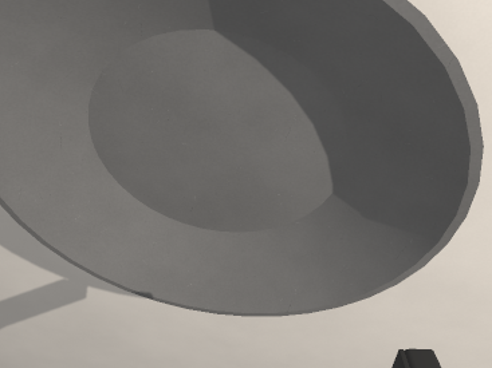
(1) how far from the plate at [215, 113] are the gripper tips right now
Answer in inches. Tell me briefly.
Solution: My estimate: 3 in.
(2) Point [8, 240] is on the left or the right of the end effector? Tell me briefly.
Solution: Point [8, 240]? left.
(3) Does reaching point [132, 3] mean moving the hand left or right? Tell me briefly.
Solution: Left!
